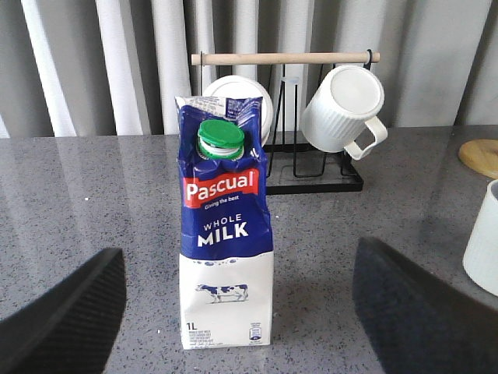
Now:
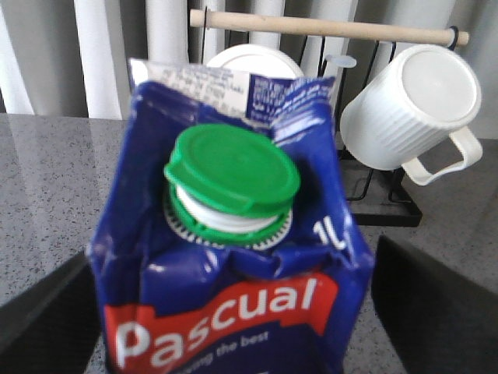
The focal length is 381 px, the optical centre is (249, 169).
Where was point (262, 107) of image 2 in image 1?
[232, 112]
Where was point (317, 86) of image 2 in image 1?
[254, 101]
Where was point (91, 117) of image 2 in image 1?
[119, 134]
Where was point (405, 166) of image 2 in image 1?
[346, 148]
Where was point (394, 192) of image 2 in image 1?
[346, 169]
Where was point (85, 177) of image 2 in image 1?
[124, 176]
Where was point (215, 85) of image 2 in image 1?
[211, 104]
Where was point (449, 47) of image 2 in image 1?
[367, 63]
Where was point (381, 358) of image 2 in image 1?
[328, 263]
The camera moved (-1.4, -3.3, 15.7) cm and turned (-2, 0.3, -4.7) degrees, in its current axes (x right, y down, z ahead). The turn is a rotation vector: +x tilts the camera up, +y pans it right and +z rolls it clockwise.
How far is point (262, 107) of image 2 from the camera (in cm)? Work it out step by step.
In image 1: (232, 112)
Lens distortion: small
Corrected for the turn = (232, 112) rotated by (2, -0.3, 4.7) degrees = (235, 97)
Disparity in x = 235 - 262 = -27 px
Pixels from centre = 235 - 249 = -14 px
Depth = (focal length × move right - pixels from centre × move ahead) / disparity = (381 × (-1.4) - (-14) × 15.7) / (-27) = (-533.4 - (-219.8)) / (-27) = -313.6 / (-27) = 11.6 cm
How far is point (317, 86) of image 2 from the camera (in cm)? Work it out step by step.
In image 1: (254, 101)
Lens distortion: small
Corrected for the turn = (254, 101) rotated by (2, -0.3, 4.7) degrees = (258, 88)
Disparity in x = 258 - 317 = -59 px
Pixels from centre = 258 - 249 = 9 px
Depth = (focal length × move right - pixels from centre × move ahead) / disparity = (381 × (-1.4) - 9 × 15.7) / (-59) = (-533.4 - 141.3) / (-59) = -674.7 / (-59) = 11.4 cm
